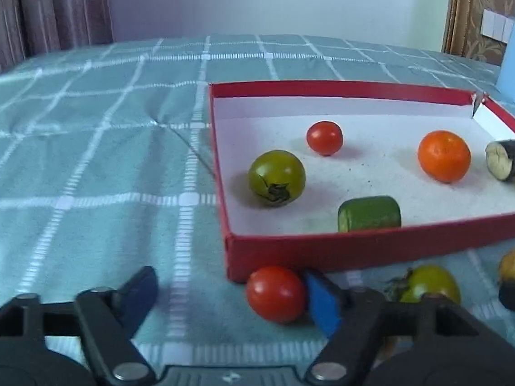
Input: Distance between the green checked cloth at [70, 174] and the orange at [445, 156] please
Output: about 28.5 centimetres
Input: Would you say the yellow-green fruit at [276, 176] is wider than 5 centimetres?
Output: no
